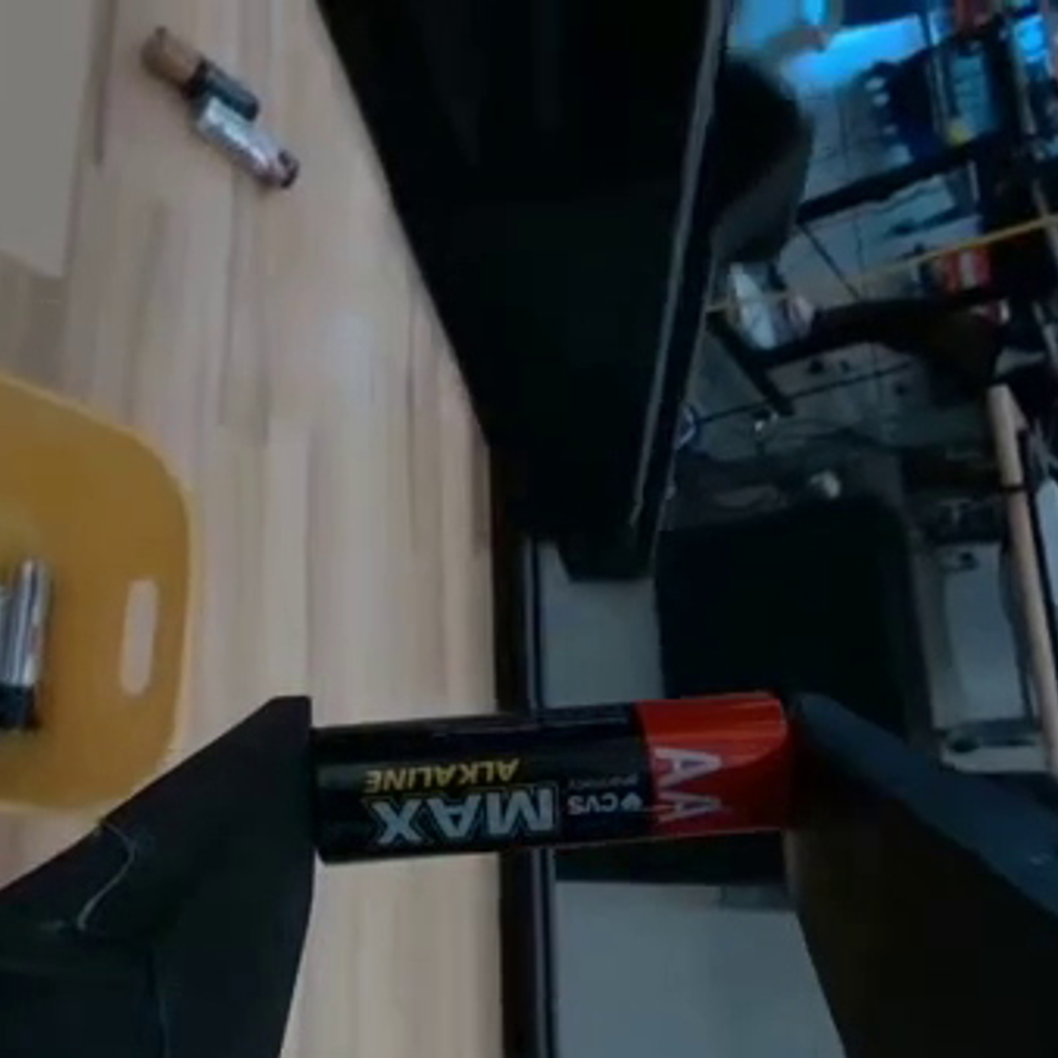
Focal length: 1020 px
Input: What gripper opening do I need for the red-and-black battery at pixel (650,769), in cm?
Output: About 1.2 cm, judging by the image.
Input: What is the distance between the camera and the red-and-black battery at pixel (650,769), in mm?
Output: Roughly 97 mm.
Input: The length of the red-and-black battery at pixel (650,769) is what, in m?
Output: close to 0.045 m
